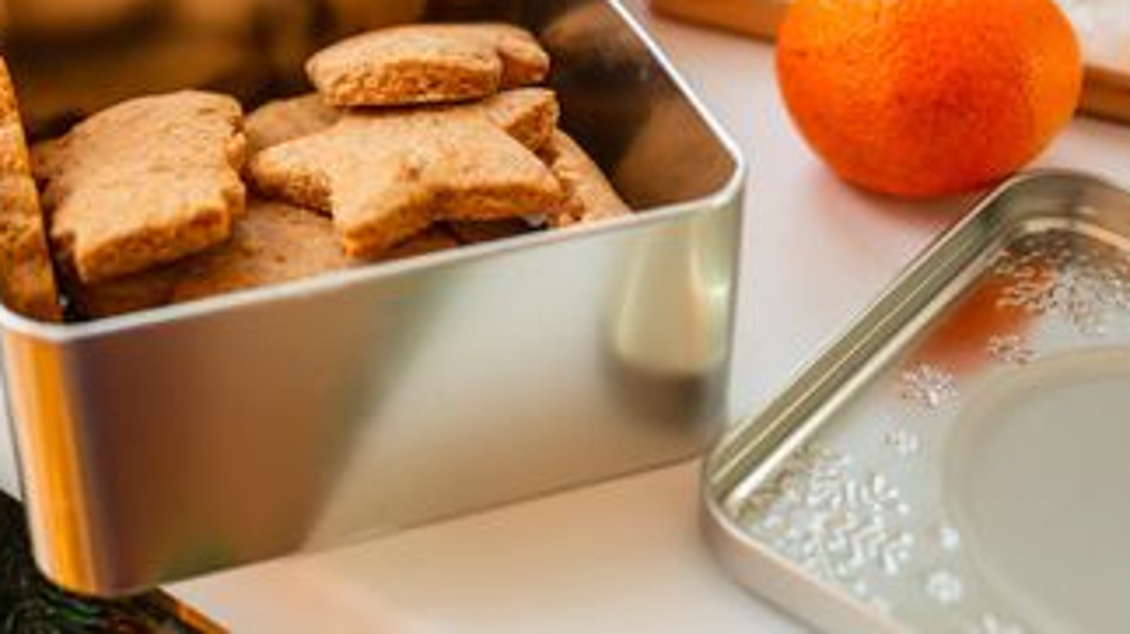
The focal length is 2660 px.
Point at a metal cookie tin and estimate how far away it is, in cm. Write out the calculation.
Location: (358, 338)
Opposite edges: (1, 331), (736, 183)
Apparent size = sqrt((736 - 1)^2 + (331 - 183)^2) = 750 px
True size: about 16.4 cm
Distance from the camera = focal length * true size / apparent size = 2660 * 16.4 / 750 = 58.2 cm
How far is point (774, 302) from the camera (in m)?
0.665
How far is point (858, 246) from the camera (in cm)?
68.3
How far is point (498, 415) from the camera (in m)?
0.582
